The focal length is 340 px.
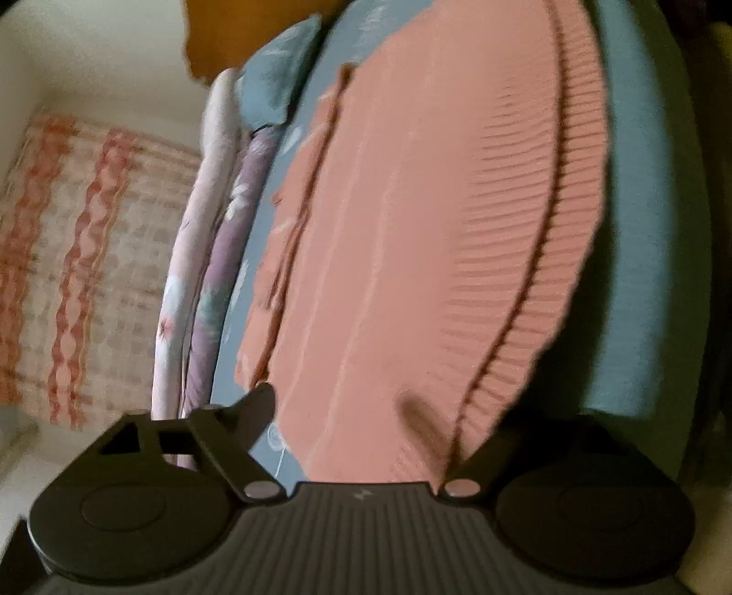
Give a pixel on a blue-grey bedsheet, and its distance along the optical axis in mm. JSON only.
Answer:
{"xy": [641, 274], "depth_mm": 79}

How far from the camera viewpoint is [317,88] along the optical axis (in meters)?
0.678

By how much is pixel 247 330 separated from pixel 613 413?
0.514 meters

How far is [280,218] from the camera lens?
0.502 metres

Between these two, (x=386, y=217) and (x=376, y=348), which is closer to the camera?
(x=376, y=348)

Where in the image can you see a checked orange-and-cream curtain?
[68,252]

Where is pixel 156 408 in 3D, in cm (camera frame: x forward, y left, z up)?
(94.9, 69.5, -34.6)

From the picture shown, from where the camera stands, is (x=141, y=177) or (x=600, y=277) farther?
(x=141, y=177)

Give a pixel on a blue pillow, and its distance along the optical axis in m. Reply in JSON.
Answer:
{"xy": [274, 82], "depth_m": 0.813}

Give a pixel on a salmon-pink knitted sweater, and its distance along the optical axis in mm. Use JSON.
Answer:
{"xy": [411, 228], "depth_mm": 190}

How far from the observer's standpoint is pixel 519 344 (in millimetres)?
104

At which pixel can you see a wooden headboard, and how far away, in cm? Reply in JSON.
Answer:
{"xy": [238, 32], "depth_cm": 94.8}

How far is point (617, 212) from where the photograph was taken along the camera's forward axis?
8.9 centimetres

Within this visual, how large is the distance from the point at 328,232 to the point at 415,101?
146mm

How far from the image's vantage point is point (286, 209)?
0.482m

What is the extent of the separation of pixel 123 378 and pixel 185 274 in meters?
1.963

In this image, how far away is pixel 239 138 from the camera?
95.8 cm

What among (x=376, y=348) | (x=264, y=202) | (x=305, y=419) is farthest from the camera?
(x=264, y=202)

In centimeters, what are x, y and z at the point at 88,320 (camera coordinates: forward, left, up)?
(198.4, 212.4, -11.1)

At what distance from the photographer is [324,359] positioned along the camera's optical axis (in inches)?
9.86

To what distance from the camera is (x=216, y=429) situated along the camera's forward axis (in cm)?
8.2

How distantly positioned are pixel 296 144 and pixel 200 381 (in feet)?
2.462
